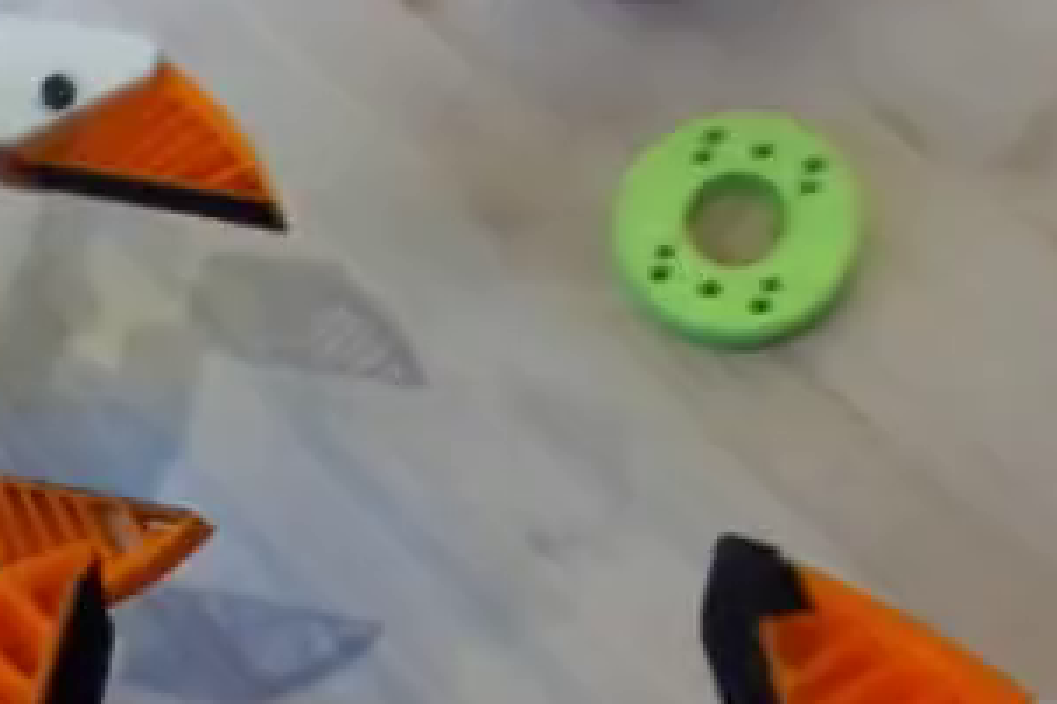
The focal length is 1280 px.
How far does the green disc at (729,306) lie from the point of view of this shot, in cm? 46.5 cm
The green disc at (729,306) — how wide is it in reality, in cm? 8.8 cm
